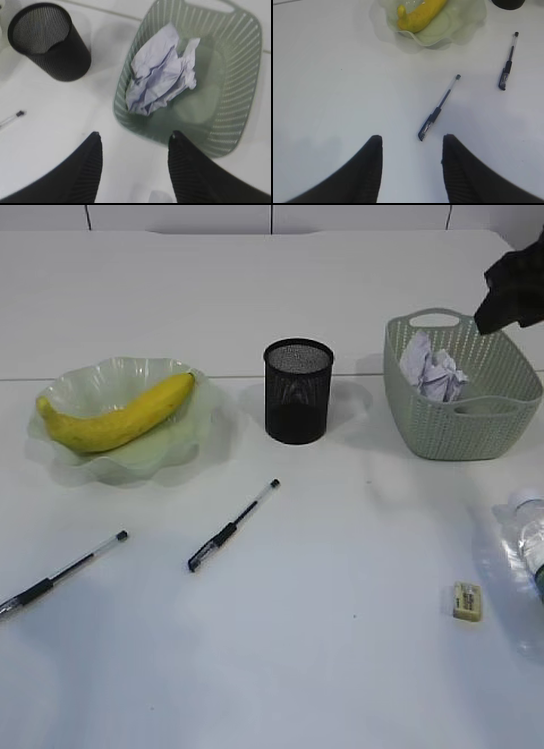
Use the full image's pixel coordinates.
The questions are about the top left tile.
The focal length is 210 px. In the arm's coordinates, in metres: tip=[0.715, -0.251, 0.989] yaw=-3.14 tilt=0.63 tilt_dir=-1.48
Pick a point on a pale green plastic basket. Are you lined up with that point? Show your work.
Pale green plastic basket: pixel (237, 85)
Going straight down, the gripper lands at: (140, 135)
Offset right in the image ≈ 0.138 m
Offset up in the image ≈ 0.070 m
Image right, in the arm's axes = (cos(yaw), sin(yaw)) = (cos(-3.14), sin(-3.14)) = (-1.000, -0.002)
Image up, in the arm's axes = (-sin(yaw), cos(yaw)) = (0.002, -1.000)
Move = offset right × image right + offset up × image up = 0.138 × (-1.000, -0.002) + 0.070 × (0.002, -1.000) = (-0.138, -0.070) m
Target = tip + move = (0.715, -0.251) + (-0.138, -0.070) = (0.577, -0.321) m
Length of the move = √((-0.138)² + (-0.070)²) = 0.155 m
Lined up (within 0.02 m)? 0.155 ≥ 0.02, so no
